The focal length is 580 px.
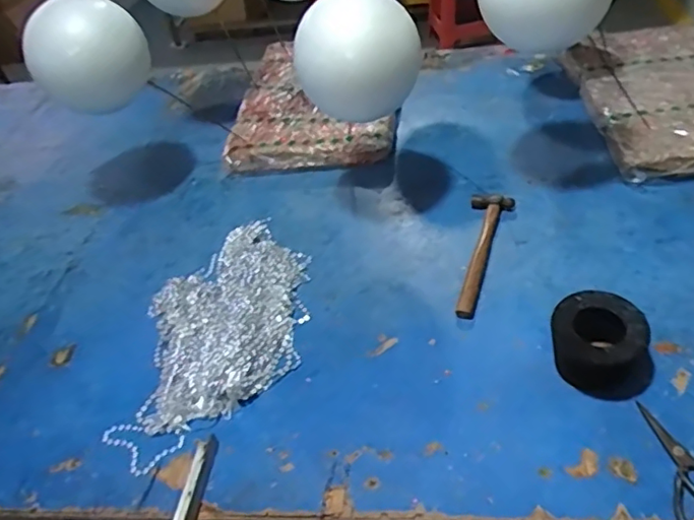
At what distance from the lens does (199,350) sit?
35.65 inches

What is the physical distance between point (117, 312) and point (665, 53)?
126.6 centimetres

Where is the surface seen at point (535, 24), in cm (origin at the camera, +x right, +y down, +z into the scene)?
(29.1, -36.3, 87.8)

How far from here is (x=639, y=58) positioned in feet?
4.11

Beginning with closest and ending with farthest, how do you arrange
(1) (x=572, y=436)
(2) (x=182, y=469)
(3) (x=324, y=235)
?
(1) (x=572, y=436), (2) (x=182, y=469), (3) (x=324, y=235)

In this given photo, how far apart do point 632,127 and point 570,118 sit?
0.17 metres

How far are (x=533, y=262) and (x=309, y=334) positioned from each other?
0.38 metres

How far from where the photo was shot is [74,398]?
0.93 m

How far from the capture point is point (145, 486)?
0.77 metres

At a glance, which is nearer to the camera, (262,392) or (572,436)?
(572,436)

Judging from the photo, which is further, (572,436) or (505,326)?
(505,326)

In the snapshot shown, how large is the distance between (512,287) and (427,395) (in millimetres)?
239

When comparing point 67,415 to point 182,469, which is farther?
point 67,415

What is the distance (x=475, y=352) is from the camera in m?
0.81

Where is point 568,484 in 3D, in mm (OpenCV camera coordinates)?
(256, 261, 657)

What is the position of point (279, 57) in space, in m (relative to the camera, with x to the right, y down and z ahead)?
(-0.179, -0.544, 1.577)

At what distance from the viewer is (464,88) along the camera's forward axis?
1.41 meters

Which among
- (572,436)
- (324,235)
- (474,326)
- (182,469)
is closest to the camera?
(572,436)

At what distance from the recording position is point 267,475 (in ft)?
2.44

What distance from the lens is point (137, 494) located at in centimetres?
76.7

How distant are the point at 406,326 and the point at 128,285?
1.877 feet

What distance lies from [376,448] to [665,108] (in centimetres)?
86.7

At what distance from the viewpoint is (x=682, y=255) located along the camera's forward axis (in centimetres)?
88.0
